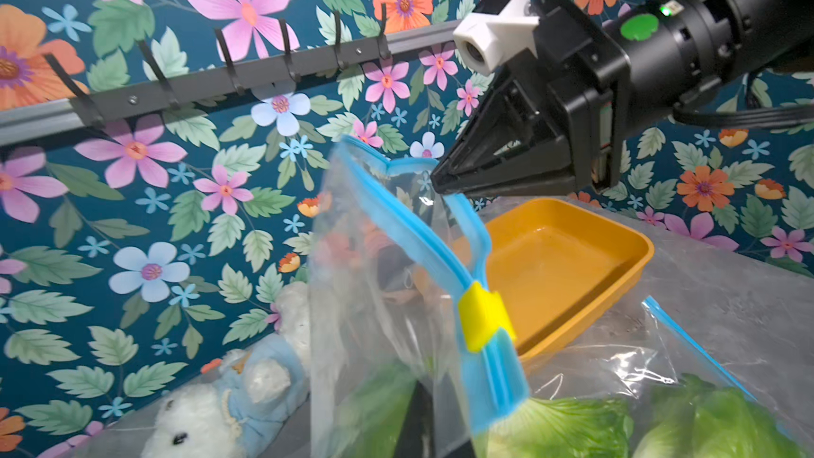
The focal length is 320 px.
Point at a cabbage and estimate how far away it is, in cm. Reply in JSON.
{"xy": [557, 446], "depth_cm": 27.7}
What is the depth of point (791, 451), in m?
0.264
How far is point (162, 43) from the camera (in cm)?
40.5
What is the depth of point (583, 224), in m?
0.600
